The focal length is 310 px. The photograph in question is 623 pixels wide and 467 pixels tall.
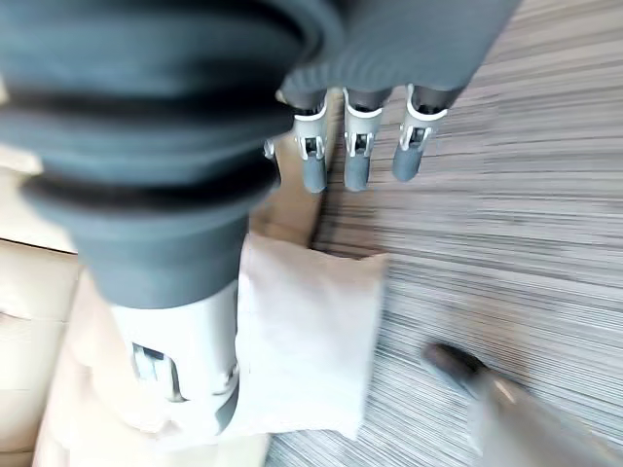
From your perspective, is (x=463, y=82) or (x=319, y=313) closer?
(x=463, y=82)

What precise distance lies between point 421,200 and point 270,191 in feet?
2.022

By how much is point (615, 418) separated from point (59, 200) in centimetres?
64.4

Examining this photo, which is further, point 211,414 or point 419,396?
point 419,396

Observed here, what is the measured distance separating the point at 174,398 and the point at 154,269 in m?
0.072

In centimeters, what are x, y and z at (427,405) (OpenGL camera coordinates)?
(23.6, -28.5, -56.4)

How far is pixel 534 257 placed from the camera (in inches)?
19.98

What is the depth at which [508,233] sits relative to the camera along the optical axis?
0.535 meters

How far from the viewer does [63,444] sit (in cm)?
64.2

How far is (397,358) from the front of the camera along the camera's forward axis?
602 mm

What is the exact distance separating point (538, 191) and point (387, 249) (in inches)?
10.60

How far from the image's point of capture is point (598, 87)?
490mm

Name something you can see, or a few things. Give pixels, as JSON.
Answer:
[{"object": "white cushion", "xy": [311, 341]}]

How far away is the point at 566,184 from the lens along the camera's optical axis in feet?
1.634

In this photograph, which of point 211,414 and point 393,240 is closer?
point 211,414

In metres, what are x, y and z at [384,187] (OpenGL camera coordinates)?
(0.192, 0.137, -0.685)

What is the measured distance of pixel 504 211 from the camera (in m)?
0.543

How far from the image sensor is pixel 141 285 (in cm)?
7.4
